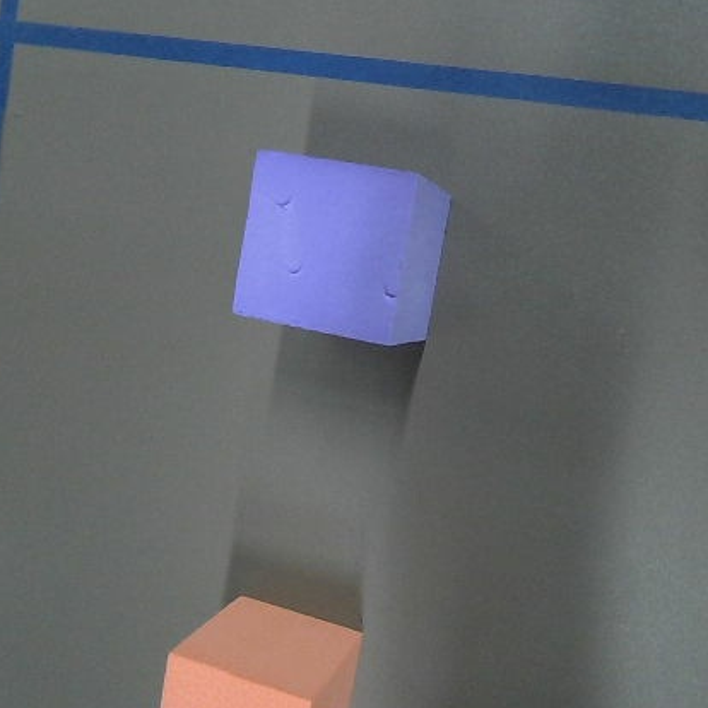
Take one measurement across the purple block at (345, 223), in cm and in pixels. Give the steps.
Real size ≈ 5.9 cm
Edge pixels: (327, 333), (355, 164)
Apparent size = √((355 - 327)² + (333 - 164)²) = 171 px
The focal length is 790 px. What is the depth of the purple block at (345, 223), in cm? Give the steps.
Depth = focal length × real size / apparent size = 790 × 5.9 / 171 = 27.3 cm
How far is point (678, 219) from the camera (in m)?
0.301
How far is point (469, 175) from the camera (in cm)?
32.1
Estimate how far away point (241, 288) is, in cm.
28.7
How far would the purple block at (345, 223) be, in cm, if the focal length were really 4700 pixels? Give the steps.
Depth = focal length × real size / apparent size = 4700 × 5.9 / 171 = 162.2 cm
